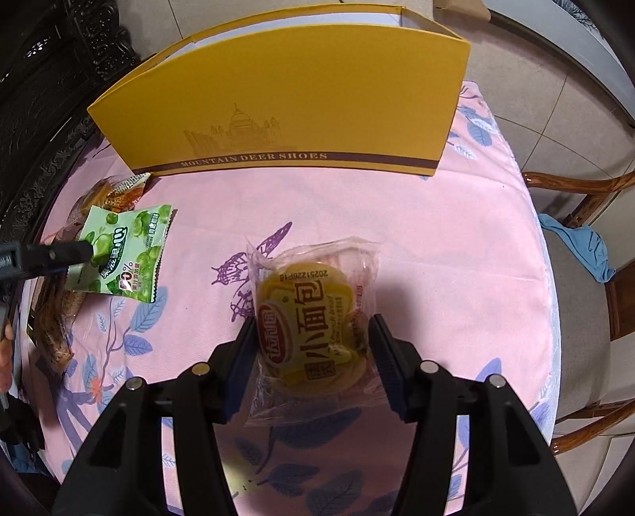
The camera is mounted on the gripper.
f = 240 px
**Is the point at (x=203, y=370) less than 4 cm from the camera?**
No

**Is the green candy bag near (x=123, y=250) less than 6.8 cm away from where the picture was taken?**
No

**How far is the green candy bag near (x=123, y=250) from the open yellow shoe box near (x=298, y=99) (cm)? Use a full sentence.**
Taking depth into account, the green candy bag near (x=123, y=250) and the open yellow shoe box near (x=298, y=99) are 18.0 cm apart.

